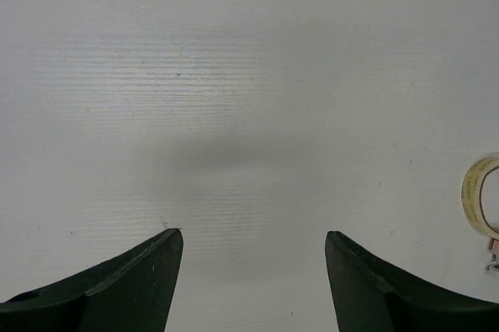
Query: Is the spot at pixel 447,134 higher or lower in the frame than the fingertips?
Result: Higher.
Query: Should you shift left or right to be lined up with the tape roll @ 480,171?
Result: Right.
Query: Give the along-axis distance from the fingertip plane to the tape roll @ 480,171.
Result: About 151 mm.
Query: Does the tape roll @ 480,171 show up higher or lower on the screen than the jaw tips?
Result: Higher.
